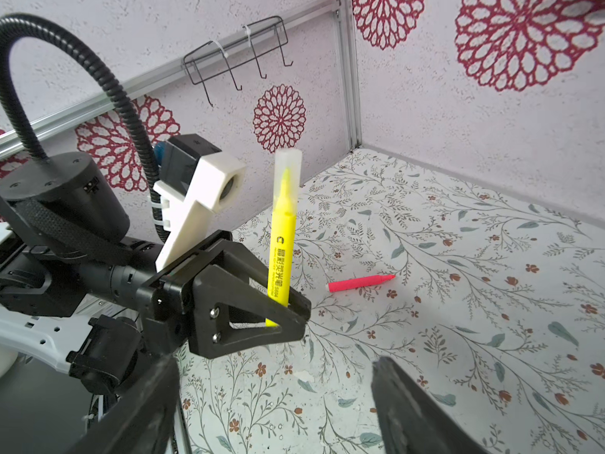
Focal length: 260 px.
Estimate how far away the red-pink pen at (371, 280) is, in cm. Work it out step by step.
True size ≈ 11.8 cm
Edge pixels: (328, 288), (395, 277)
Size in the image = √((395 - 328)² + (288 - 277)²) = 68 px
Distance from the camera = focal length · true size / size in the image = 260 · 11.8 / 68 = 45.1 cm
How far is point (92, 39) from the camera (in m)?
0.470
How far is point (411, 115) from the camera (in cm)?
66.5
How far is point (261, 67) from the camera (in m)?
0.633
